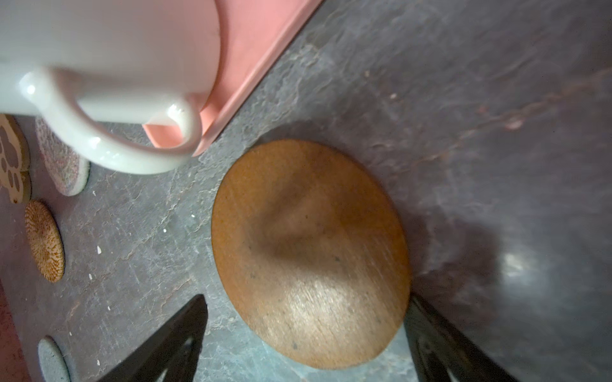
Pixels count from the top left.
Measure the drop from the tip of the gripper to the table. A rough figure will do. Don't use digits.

Twenty-three millimetres

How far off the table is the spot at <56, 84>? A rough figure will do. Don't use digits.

Seventy millimetres

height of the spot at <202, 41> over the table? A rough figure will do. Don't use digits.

Twenty-one millimetres

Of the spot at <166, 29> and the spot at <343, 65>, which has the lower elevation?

The spot at <343, 65>

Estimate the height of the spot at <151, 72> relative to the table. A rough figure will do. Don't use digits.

Forty-two millimetres

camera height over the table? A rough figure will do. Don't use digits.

Ninety-nine millimetres

